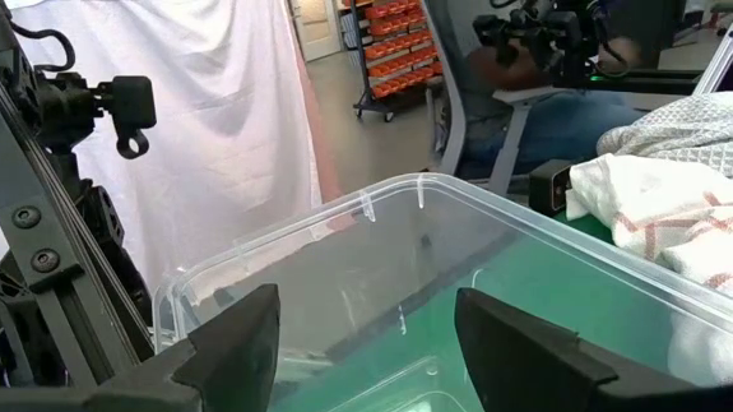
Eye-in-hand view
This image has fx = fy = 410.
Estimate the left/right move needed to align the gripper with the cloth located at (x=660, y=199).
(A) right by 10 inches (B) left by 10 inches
A
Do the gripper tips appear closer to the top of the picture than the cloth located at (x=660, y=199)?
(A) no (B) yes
A
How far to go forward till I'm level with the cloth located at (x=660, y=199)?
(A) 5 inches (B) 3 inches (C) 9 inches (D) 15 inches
C
